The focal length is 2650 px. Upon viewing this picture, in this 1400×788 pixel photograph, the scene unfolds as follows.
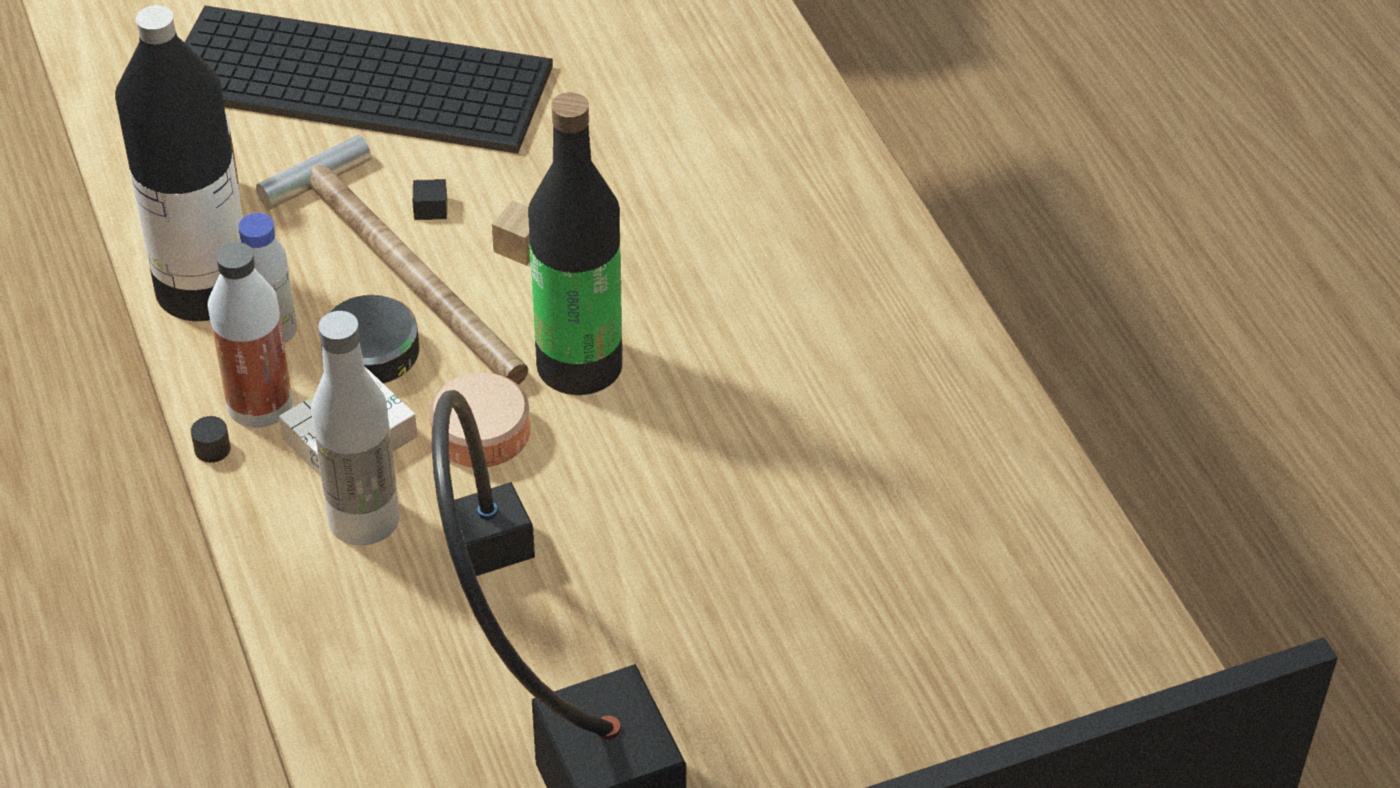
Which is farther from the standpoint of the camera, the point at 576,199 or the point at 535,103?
the point at 535,103

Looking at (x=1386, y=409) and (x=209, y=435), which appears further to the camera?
(x=1386, y=409)

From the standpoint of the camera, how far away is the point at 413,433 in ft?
7.425

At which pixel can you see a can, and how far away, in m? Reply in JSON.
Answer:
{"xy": [492, 415], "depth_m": 2.241}

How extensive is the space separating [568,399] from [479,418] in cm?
9.7

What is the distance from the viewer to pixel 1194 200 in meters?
3.561

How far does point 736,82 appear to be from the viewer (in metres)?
2.586

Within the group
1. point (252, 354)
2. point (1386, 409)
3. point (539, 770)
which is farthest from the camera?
point (1386, 409)

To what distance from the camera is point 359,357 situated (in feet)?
6.757

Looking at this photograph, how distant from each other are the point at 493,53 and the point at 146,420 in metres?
0.919

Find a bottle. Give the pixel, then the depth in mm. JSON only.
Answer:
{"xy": [575, 261], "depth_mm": 2185}

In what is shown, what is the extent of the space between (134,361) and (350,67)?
2.964ft

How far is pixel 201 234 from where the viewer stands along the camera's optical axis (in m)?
2.287

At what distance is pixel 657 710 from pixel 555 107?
19.26 inches

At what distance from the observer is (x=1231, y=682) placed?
1930 mm

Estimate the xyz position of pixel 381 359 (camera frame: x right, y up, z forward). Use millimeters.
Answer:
(-275, 30, 2287)

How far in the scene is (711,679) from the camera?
82.71 inches

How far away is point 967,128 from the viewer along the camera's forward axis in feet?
11.992

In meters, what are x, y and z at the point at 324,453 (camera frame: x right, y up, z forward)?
(-0.300, -0.047, 2.117)
